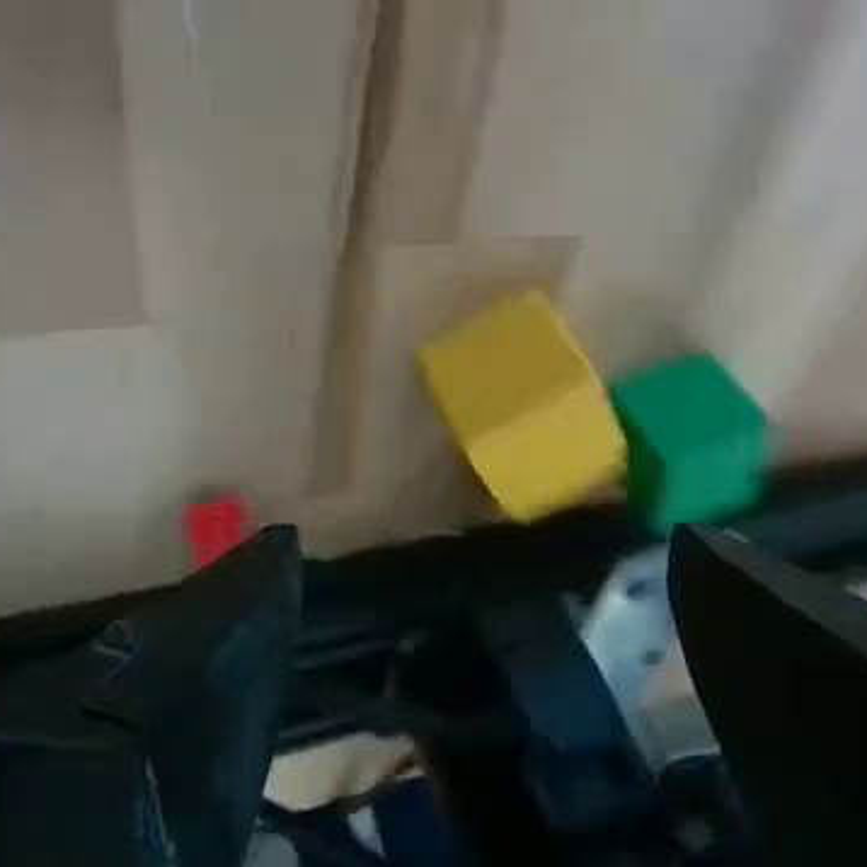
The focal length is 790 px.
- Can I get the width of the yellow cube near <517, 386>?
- Approx. 33 mm
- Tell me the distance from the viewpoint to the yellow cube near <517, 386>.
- Approx. 170 mm
